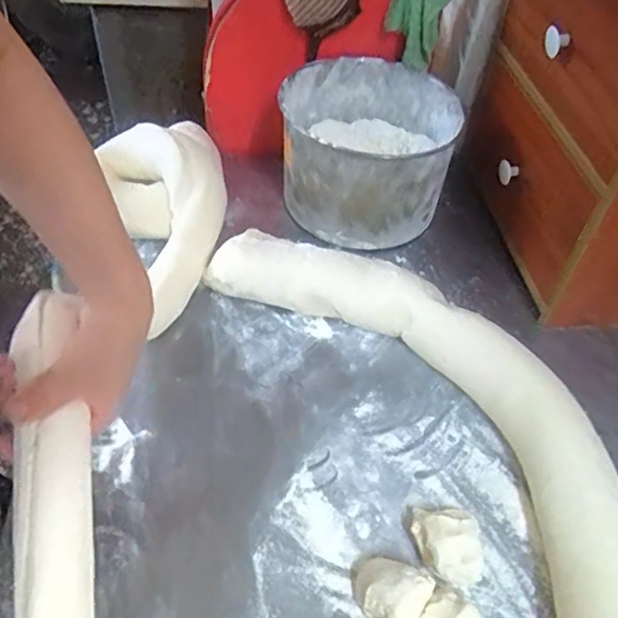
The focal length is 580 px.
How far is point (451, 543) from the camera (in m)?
0.454
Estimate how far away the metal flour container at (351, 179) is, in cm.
72.0
